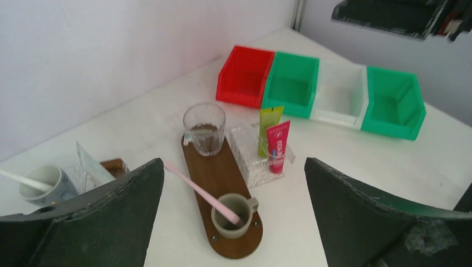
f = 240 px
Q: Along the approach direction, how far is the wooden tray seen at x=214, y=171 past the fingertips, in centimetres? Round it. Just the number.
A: 18
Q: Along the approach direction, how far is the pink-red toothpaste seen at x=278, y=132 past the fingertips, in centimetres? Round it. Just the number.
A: 19
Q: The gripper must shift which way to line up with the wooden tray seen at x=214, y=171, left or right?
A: left
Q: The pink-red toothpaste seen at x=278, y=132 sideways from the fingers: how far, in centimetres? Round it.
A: right by 7
